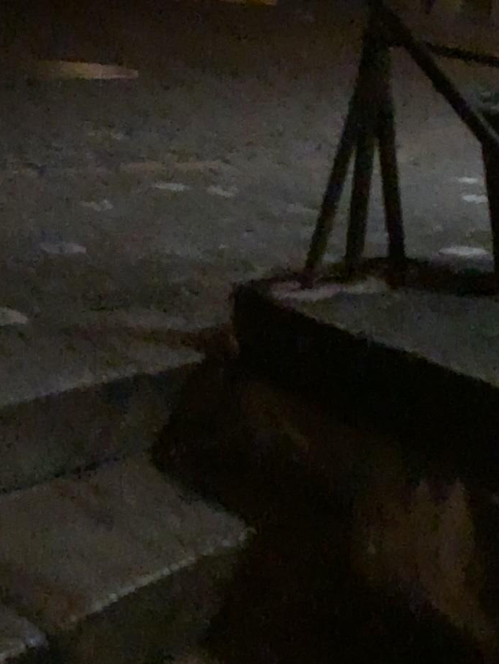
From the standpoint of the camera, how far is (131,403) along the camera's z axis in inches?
77.1

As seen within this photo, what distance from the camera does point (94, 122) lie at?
442 centimetres

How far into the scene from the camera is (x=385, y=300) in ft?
6.69

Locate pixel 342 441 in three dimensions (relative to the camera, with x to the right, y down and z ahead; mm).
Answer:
(161, 188, 1962)

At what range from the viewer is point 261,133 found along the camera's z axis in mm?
4297

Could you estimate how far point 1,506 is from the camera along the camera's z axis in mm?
1798

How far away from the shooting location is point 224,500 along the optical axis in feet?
6.30

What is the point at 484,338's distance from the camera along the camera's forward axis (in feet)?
6.14

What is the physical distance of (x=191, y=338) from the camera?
211 centimetres

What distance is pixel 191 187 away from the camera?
3385 mm
